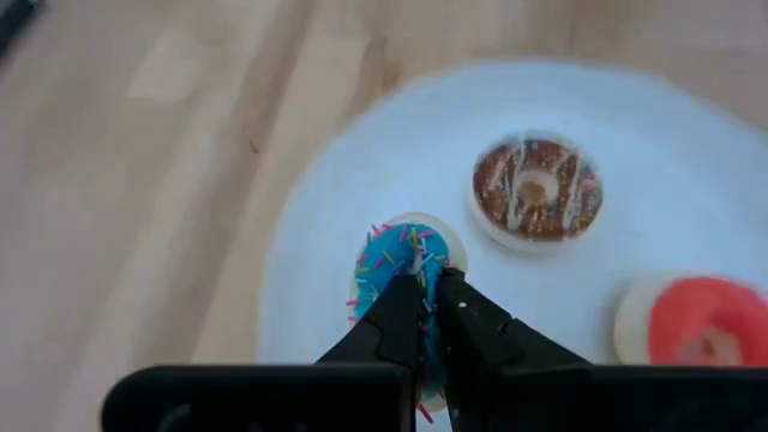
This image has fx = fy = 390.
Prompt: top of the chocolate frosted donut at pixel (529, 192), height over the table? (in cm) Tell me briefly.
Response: Its top is 2 cm up.

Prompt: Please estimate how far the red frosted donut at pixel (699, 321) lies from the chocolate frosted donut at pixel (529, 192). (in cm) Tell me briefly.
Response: That's roughly 6 cm.

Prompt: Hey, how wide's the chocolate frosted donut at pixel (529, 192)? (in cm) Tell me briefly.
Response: Something like 4 cm.

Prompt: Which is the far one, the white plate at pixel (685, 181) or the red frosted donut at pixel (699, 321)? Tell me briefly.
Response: The white plate, by depth.

